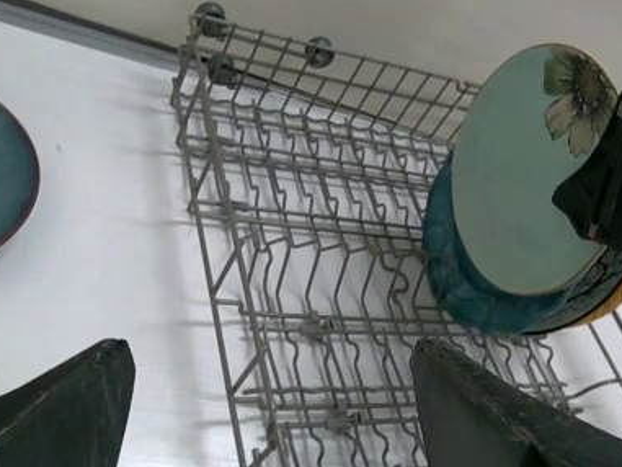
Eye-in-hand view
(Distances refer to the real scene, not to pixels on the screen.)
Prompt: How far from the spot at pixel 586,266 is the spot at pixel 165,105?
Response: roughly 417 millimeters

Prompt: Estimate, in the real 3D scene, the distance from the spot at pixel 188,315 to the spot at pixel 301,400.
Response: roughly 110 millimeters

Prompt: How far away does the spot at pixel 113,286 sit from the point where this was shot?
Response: roughly 486 millimeters

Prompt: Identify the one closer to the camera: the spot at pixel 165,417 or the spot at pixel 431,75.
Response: the spot at pixel 165,417

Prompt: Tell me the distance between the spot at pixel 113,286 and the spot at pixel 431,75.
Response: roughly 435 millimeters

